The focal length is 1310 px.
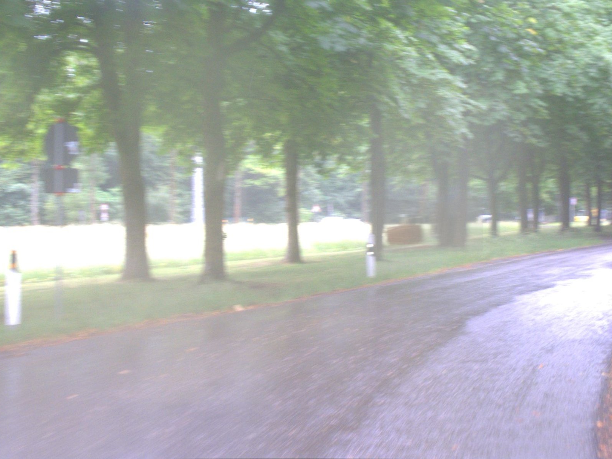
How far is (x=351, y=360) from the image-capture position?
12.4 metres

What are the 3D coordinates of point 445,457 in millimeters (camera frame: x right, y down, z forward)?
(835, 1359, 7889)

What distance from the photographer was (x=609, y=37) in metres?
49.6

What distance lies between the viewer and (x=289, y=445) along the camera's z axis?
27.0ft

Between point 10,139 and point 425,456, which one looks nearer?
point 425,456

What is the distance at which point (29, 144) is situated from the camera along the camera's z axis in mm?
36157

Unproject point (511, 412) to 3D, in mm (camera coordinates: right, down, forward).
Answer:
(1502, 1328, 9619)

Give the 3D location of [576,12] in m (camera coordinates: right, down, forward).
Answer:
(9.19, -7.32, 44.66)

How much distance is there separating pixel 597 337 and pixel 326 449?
23.9 feet

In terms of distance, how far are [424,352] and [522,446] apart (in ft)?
14.8

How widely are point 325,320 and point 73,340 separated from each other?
344 cm

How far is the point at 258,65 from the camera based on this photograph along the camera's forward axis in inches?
1238

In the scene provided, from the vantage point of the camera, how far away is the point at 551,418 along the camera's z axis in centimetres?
946

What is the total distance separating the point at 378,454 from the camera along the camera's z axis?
798 centimetres

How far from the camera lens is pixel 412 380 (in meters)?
11.3

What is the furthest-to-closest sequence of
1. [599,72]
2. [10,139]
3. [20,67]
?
1. [599,72]
2. [10,139]
3. [20,67]

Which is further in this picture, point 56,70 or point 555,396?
point 56,70

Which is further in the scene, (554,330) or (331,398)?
(554,330)

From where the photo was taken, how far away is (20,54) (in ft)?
96.7

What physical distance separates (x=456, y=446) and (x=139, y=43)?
2507 cm

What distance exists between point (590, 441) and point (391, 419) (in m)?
1.39

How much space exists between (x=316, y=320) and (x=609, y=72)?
35.5 m

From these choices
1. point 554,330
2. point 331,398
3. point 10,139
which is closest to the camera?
point 331,398
